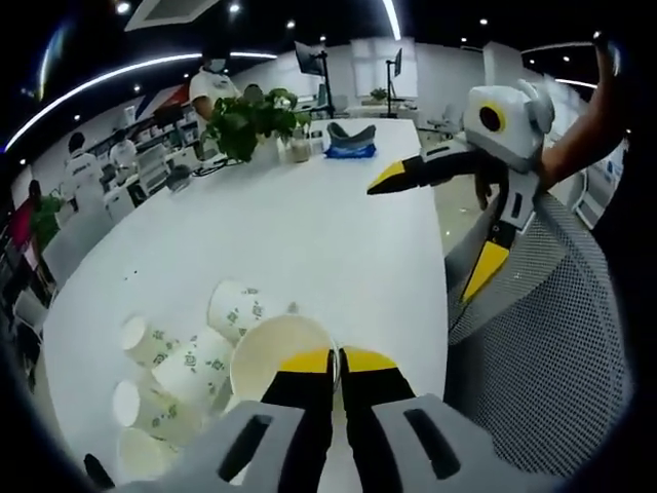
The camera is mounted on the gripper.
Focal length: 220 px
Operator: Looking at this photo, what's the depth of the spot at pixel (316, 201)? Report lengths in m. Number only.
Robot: 0.473
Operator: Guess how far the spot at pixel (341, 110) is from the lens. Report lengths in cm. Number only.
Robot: 362.4
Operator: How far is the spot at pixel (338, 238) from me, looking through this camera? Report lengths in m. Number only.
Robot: 0.363
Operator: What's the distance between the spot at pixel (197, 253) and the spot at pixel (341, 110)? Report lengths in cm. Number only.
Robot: 420.8
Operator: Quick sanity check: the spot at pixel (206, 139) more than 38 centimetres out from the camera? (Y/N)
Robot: Y
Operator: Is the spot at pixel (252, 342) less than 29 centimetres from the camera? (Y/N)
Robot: Y
